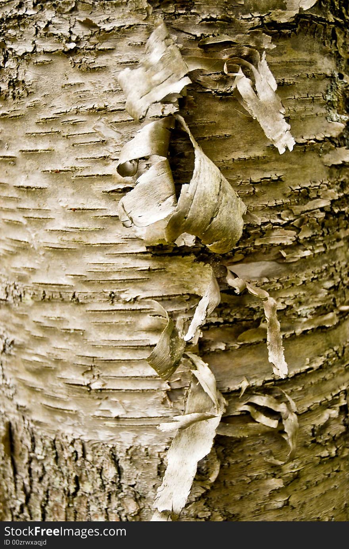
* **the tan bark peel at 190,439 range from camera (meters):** 0.43
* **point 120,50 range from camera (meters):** 0.43
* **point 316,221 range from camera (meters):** 0.46
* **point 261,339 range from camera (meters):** 0.46
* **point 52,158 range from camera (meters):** 0.45
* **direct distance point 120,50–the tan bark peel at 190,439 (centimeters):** 24
